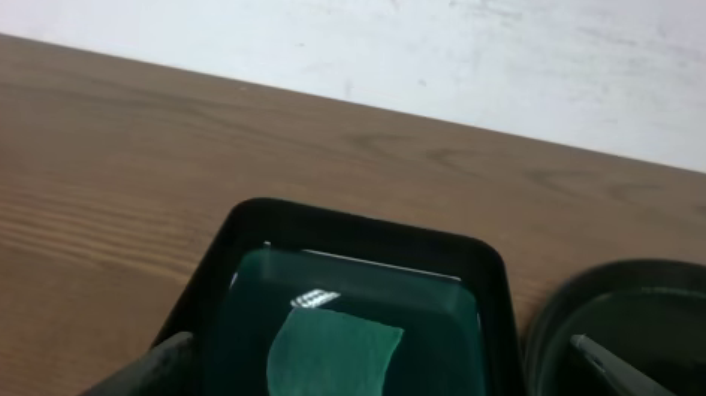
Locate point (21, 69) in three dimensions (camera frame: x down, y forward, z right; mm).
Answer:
(-141, 546, -361)

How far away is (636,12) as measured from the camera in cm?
50.0

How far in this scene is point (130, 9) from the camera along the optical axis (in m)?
0.572

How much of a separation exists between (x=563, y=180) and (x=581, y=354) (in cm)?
48.0

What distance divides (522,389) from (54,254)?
30.4 cm

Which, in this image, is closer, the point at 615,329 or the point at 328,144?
the point at 615,329

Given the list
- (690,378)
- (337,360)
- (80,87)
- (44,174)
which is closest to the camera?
(337,360)

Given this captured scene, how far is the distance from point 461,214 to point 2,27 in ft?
1.947

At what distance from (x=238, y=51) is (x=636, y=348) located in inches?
19.88

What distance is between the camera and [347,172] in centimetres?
46.9

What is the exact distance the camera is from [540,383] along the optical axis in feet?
0.939

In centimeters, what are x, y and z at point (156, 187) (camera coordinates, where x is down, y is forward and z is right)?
(-0.9, 40.6, -16.0)

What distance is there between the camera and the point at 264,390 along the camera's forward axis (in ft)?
0.879

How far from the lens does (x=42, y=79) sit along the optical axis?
1.753 ft

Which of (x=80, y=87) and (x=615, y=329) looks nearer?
(x=615, y=329)

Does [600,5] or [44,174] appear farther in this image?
[600,5]

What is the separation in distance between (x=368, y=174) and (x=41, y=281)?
0.274 metres

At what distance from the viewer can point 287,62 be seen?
582 mm

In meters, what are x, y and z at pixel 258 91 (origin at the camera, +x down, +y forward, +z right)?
(-0.128, 0.590, -0.113)

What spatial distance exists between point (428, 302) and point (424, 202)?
12.9 cm

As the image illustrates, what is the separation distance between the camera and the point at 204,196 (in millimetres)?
406

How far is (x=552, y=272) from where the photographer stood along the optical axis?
0.389 meters

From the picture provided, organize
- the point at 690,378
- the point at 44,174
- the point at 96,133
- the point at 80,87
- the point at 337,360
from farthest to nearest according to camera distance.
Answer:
the point at 80,87 → the point at 96,133 → the point at 44,174 → the point at 690,378 → the point at 337,360
